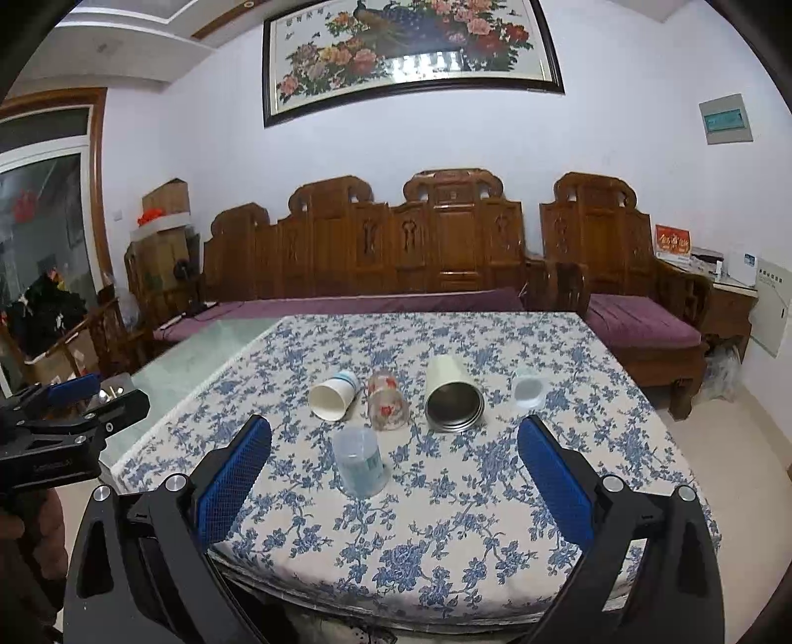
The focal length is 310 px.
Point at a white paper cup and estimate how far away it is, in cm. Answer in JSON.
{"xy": [331, 399], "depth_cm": 49.6}
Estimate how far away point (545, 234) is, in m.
1.389
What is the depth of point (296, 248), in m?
1.714
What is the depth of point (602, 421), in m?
0.409
